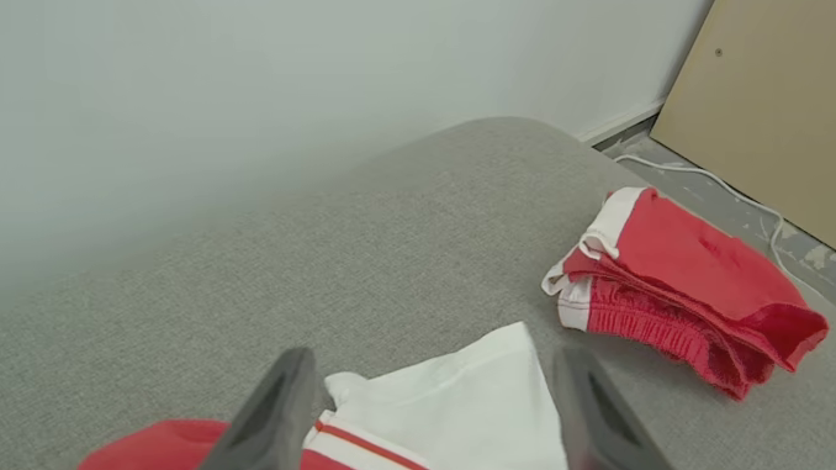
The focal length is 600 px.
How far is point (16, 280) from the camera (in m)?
0.457
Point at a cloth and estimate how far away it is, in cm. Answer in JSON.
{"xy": [661, 284], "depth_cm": 33.1}
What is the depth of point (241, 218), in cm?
41.7
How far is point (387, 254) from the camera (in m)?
0.403
